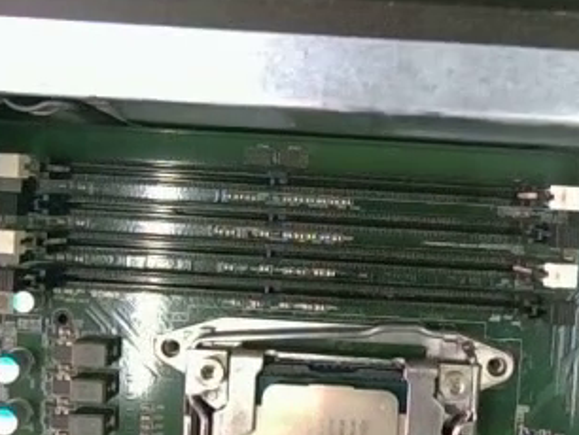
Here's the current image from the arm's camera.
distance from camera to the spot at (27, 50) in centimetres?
6.9 centimetres, roughly.

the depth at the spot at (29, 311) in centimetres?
22.8 centimetres from the camera.

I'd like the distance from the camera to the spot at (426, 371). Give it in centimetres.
About 21.0 centimetres from the camera.

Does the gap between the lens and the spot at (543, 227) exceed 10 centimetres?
yep

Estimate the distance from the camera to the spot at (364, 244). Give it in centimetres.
21.6 centimetres, roughly.

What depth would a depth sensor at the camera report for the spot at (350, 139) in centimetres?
21.1 centimetres, roughly.

